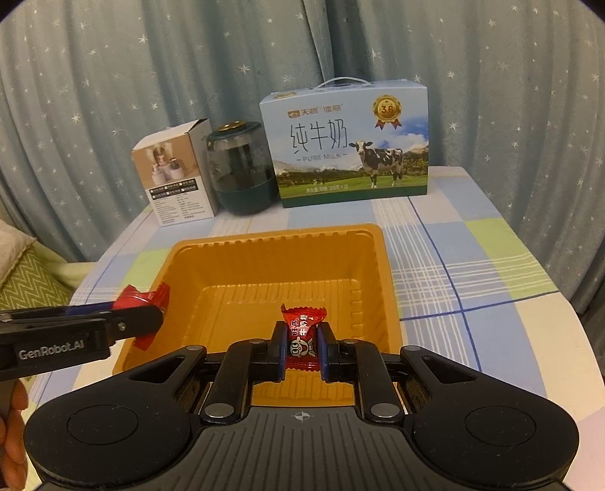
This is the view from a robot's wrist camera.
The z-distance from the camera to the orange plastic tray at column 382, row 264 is 10.7in.
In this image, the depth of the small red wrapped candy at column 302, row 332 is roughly 5.3in.
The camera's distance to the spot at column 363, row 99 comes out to 15.1in.
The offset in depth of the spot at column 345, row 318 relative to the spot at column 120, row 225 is -21.0in.
